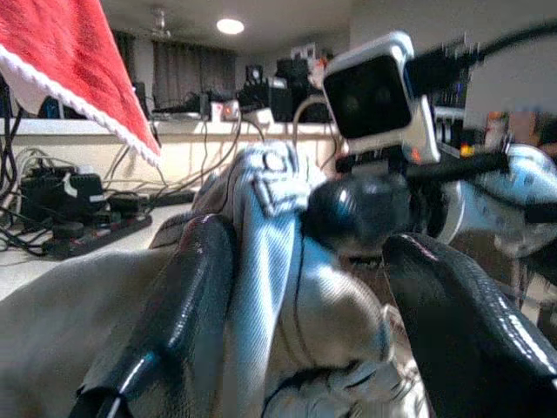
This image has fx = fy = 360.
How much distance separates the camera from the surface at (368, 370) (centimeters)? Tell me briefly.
From the viewpoint of this photo, the surface at (368, 370) is 12.0 centimeters away.
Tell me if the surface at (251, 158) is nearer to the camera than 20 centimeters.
yep
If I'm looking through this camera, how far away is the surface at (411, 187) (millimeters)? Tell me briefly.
Measured from the camera, the surface at (411, 187) is 161 millimeters away.
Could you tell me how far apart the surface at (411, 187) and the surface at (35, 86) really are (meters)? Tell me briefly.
distance from the surface at (411, 187) to the surface at (35, 86) is roughly 0.280 meters
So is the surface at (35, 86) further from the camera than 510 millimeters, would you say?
nope
